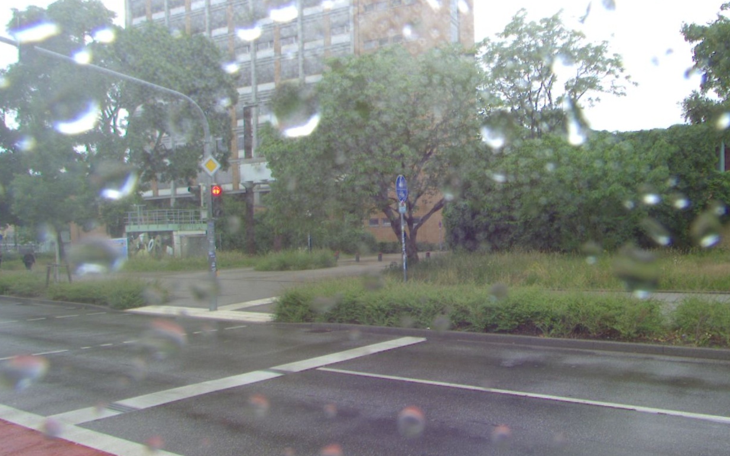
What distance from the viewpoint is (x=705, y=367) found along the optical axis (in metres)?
7.04

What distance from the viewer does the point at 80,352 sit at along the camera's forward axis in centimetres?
959

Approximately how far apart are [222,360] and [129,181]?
39229 millimetres

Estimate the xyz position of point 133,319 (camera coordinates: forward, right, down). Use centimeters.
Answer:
(1430, -539, 210)

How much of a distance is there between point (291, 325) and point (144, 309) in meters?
6.26

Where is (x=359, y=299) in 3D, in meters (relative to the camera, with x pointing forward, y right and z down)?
(11.64, -0.08, 1.38)

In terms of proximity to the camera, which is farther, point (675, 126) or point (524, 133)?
point (675, 126)

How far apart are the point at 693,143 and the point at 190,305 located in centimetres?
2134

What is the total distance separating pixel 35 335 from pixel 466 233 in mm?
21066

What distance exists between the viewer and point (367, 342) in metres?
9.75

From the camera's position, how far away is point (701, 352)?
7.44m

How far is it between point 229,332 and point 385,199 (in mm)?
10064

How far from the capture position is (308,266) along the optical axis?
99.0 feet

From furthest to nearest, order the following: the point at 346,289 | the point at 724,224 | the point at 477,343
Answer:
the point at 724,224 → the point at 346,289 → the point at 477,343

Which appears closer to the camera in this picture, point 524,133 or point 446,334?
point 446,334

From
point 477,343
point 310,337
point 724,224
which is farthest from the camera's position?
point 724,224

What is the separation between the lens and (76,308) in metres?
17.8

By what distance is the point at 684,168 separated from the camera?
79.0ft

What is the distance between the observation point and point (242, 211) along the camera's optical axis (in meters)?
49.7

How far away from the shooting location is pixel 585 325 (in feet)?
29.4

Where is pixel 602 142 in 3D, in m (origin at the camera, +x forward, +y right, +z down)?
(22.77, 9.63, -3.33)

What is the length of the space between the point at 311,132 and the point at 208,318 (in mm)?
6463

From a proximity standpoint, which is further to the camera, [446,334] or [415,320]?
[415,320]
